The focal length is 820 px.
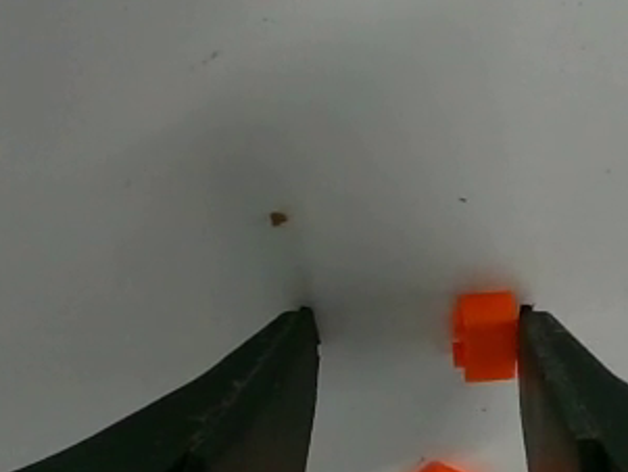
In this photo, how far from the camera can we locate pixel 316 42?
0.118 metres

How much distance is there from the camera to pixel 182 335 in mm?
154

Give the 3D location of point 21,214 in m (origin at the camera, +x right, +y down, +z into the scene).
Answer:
(-0.045, -0.003, 0.138)

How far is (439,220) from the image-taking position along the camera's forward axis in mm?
137

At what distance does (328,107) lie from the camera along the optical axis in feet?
0.409

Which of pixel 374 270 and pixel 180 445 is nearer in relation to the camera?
pixel 180 445

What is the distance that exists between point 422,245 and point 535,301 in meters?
0.026

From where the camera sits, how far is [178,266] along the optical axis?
5.69 inches

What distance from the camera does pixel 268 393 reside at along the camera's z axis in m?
0.114

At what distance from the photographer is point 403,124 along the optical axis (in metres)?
0.126

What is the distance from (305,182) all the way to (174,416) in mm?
48

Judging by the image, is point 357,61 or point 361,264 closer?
point 357,61

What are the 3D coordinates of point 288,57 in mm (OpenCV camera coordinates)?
(-3, -26, 120)

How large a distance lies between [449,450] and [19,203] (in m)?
0.098

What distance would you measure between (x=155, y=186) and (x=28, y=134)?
19mm

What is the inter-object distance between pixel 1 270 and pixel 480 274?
8.1 centimetres

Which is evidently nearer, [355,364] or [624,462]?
[624,462]

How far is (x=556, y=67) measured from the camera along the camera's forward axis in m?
0.119

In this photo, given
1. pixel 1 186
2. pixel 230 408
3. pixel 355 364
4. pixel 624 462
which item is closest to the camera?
pixel 624 462

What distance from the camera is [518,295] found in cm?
14.7

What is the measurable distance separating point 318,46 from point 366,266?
0.042 m

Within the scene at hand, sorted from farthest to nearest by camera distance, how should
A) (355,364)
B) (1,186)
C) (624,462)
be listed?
(355,364)
(1,186)
(624,462)

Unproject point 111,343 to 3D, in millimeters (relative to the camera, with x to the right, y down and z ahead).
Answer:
(-36, 19, 156)
